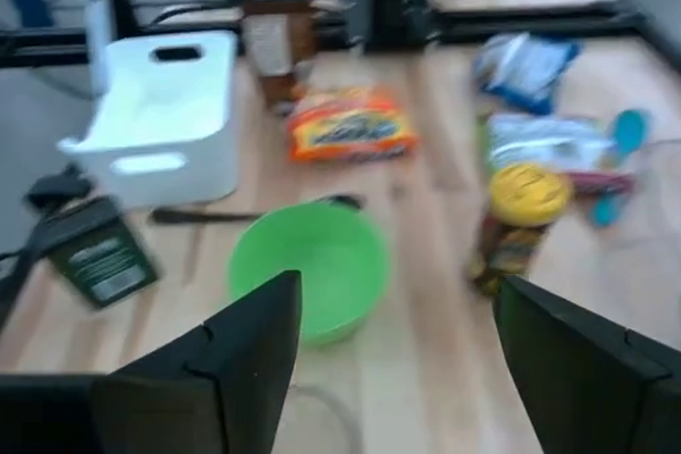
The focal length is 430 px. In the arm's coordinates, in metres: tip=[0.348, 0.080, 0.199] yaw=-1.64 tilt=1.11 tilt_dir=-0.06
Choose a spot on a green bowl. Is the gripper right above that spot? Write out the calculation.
Green bowl: at (316, 237)
Where the gripper would land: below the image
Offset right in the image ≈ -0.053 m
Offset up in the image ≈ 0.184 m
Image right, in the arm's axes = (cos(yaw), sin(yaw)) = (cos(-1.64), sin(-1.64)) = (-0.069, -0.998)
Image up, in the arm's axes = (-sin(yaw), cos(yaw)) = (0.998, -0.069)
Move = offset right · image right + offset up · image up = -0.053 · (-0.069, -0.998) + 0.184 · (0.998, -0.069) = (0.187, 0.040) m
Goal = tip + move = (0.348, 0.080) + (0.187, 0.040) = (0.535, 0.120) m
Length of the move = √(0.187² + 0.040²) = 0.191 m
Lined up (within 0.02 m)? 0.191 ≥ 0.02, so no
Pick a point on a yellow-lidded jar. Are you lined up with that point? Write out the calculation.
Yellow-lidded jar: at (532, 191)
Where the gripper would land: below the image
Offset right in the image ≈ 0.097 m
Offset up in the image ≈ 0.141 m
Image right, in the arm's axes = (cos(yaw), sin(yaw)) = (cos(-1.64), sin(-1.64)) = (-0.069, -0.998)
Image up, in the arm's axes = (-sin(yaw), cos(yaw)) = (0.998, -0.069)
Move = offset right · image right + offset up · image up = 0.097 · (-0.069, -0.998) + 0.141 · (0.998, -0.069) = (0.134, -0.107) m
Goal = tip + move = (0.348, 0.080) + (0.134, -0.107) = (0.482, -0.027) m
Length of the move = √(0.134² + (-0.107)²) = 0.171 m
Lined up (within 0.02 m)? 0.171 ≥ 0.02, so no
